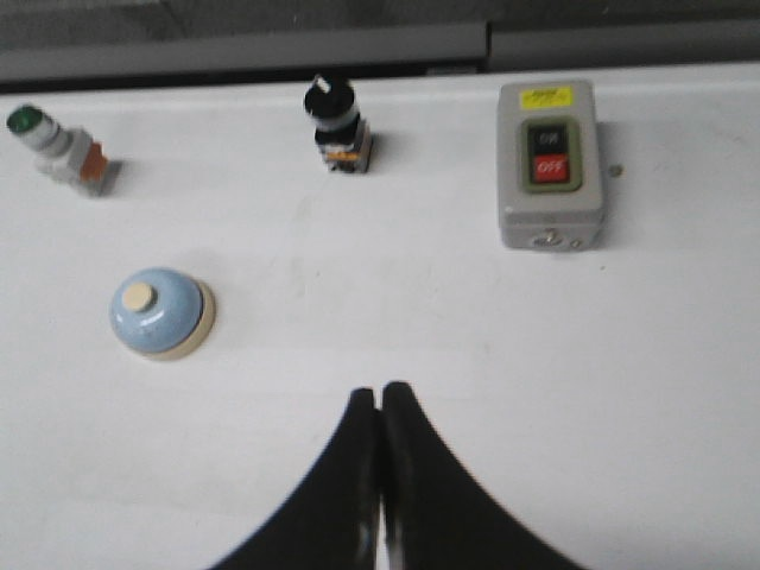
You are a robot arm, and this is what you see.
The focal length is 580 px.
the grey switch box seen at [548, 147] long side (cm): 10.4
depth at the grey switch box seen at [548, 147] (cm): 34.6
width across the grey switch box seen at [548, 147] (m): 0.057
